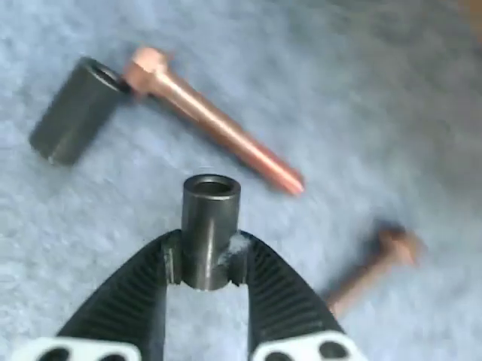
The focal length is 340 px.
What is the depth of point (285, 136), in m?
0.131
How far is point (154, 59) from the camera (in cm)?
11.7
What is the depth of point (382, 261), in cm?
13.9
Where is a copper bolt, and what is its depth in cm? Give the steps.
Location: (147, 74)
Endpoints: (133, 57), (275, 185)
Size in the image = √((275 - 133)² + (185 - 57)²) = 191 px
Real size ≈ 7.0 cm
Depth = focal length × real size / size in the image = 340 × 7.0 / 191 = 12.5 cm
